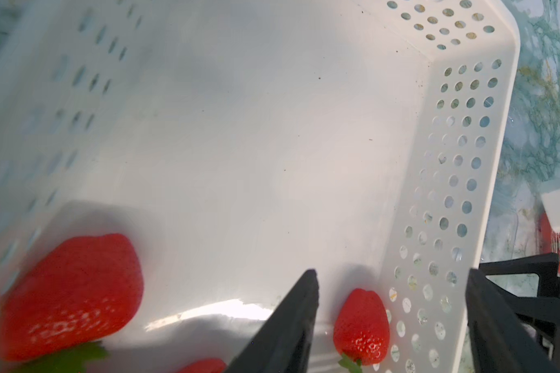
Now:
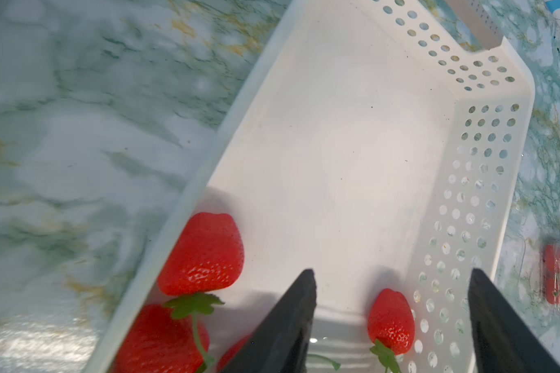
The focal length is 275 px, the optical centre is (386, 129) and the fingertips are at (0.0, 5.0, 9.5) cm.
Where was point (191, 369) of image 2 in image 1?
out of view
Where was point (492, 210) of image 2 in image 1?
[474, 189]
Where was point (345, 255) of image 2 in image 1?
[300, 259]
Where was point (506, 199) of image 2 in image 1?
[489, 175]
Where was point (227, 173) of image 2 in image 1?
[111, 180]
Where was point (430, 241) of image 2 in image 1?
[405, 230]
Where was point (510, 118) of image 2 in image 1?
[491, 77]
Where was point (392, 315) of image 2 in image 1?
[360, 323]
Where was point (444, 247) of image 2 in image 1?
[420, 236]
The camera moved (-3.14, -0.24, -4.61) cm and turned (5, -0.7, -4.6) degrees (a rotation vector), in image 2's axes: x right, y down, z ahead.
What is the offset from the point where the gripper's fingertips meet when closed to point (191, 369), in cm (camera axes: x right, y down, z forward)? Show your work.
Match in image 1: out of view, so can't triangulate
Depth: about 14.8 cm
Right of the camera: about -10.6 cm
Down from the camera: about 12.2 cm
From the fingertips = (right, down, depth) - fingertips = (-10.6, 12.2, 14.8) - (0.0, 5.0, 9.5) = (-10.6, 7.2, 5.3) cm
Would closing now pinch that exact spot? no
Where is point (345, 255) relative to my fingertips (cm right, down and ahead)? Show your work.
Match in image 1: (300, 259)
Lens distortion: small
Corrected for the turn = (300, 259) rotated by (-5, 0.7, 4.6) degrees = (288, 281)
Shift in x = 288 - 345 = -57 px
Pixels from centre = 288 - 386 = -98 px
Depth = (focal length * move right - pixels from centre * move ahead) / shift = (275 * (-3.14) - (-98) * (-4.61)) / (-57) = (-863.5 - 451.78) / (-57) = -1315.28 / (-57) = 23.1 cm
Right of the camera: about -3.5 cm
Down from the camera: about 10.0 cm
From the fingertips = (right, down, depth) - fingertips = (-3.5, 10.0, 23.1) - (0.0, 5.0, 9.5) = (-3.5, 5.0, 13.6) cm
Would closing now pinch that exact spot? no
